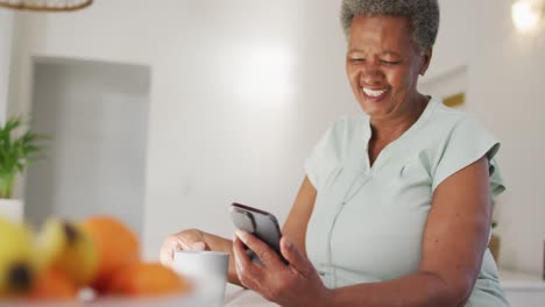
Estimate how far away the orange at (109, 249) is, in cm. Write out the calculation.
Opposite edges: (105, 215), (105, 292)
Actual span ≈ 5.1 cm
Apparent span = 292 - 215 = 77 px
Focal length ≈ 650 px
Distance from the camera = focal length · actual span / apparent span = 650 · 5.1 / 77 = 43.1 cm
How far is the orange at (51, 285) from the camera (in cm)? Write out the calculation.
Opposite edges: (33, 285), (78, 288)
Actual span ≈ 2.3 cm
Apparent span = √((78 - 33)² + (288 - 285)²) = 45 px
Distance from the camera = focal length · actual span / apparent span = 650 · 2.3 / 45 = 33.2 cm
